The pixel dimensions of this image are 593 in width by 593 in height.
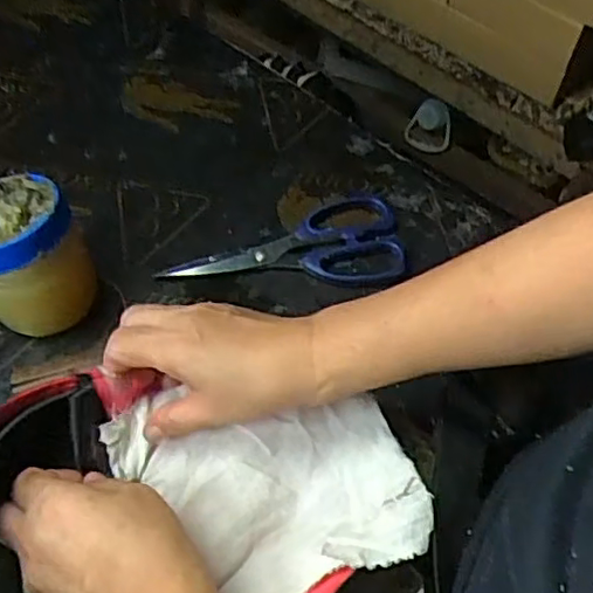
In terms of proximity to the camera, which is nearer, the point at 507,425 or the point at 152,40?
the point at 507,425

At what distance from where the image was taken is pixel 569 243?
321 mm

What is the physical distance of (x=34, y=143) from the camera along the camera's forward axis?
0.627 metres

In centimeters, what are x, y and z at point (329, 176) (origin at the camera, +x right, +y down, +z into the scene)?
(2.8, -10.3, 59.5)

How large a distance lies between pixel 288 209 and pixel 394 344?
0.815 ft

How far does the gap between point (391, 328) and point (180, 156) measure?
1.060 feet

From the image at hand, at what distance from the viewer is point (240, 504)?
0.403 m

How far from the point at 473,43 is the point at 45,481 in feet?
3.134

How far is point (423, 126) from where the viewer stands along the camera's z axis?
1.307m

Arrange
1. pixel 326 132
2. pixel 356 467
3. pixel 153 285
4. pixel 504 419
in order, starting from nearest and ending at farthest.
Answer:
1. pixel 356 467
2. pixel 504 419
3. pixel 153 285
4. pixel 326 132

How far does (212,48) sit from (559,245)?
47.2 cm

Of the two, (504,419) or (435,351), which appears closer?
(435,351)

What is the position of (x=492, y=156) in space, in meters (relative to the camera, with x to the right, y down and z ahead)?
(0.367, -0.262, 1.284)

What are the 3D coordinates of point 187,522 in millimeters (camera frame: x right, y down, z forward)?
(-62, 129, 400)

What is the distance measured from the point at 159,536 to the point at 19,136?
1.404 feet

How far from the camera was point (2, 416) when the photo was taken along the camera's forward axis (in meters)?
0.390

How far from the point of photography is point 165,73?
0.674m

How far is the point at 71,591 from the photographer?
34.1 centimetres

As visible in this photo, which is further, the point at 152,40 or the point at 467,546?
the point at 152,40

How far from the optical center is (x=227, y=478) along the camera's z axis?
41.1cm

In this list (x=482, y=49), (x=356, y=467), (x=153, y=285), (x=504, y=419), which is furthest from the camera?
(x=482, y=49)

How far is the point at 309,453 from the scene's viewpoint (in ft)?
1.379
